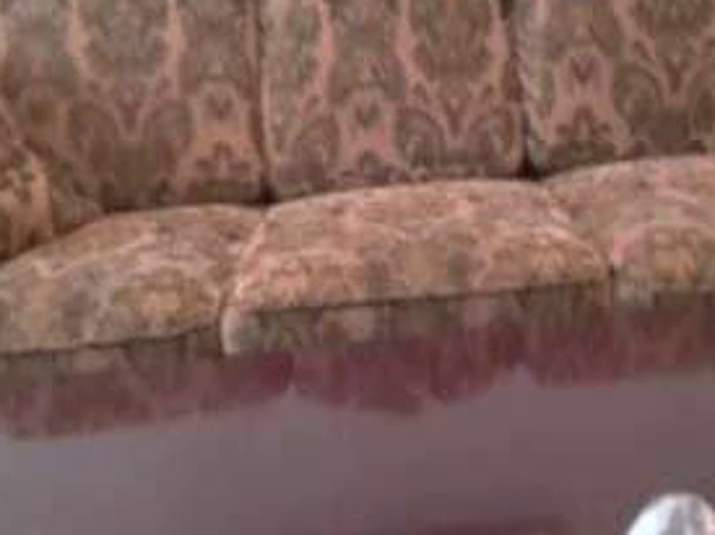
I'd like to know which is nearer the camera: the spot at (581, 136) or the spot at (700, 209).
spot at (700, 209)
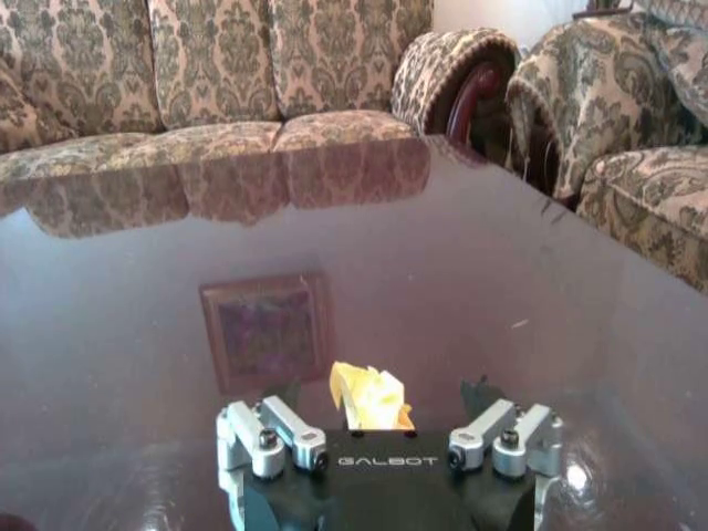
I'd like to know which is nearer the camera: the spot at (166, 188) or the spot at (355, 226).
spot at (355, 226)
